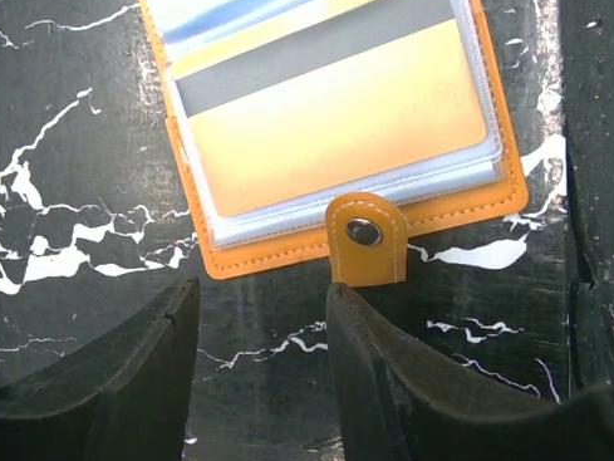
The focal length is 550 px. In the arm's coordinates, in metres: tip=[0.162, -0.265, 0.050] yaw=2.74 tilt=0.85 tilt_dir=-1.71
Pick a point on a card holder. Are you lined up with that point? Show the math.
Card holder: pixel (327, 60)
Spot straight below the gripper: (290, 274)
Offset right in the picture ≈ 0.015 m
Offset up in the picture ≈ 0.066 m
Picture right, in the arm's axes = (cos(yaw), sin(yaw)) = (cos(2.74), sin(2.74)) = (-0.920, 0.391)
Picture up, in the arm's axes = (-sin(yaw), cos(yaw)) = (-0.391, -0.920)
Move = offset right × picture right + offset up × picture up = 0.015 × (-0.920, 0.391) + 0.066 × (-0.391, -0.920) = (-0.040, -0.055) m
Target = tip + move = (0.162, -0.265) + (-0.040, -0.055) = (0.122, -0.320) m
Distance to move = √((-0.040)² + (-0.055)²) = 0.068 m
Lined up (within 0.02 m)? 0.068 ≥ 0.02, so no
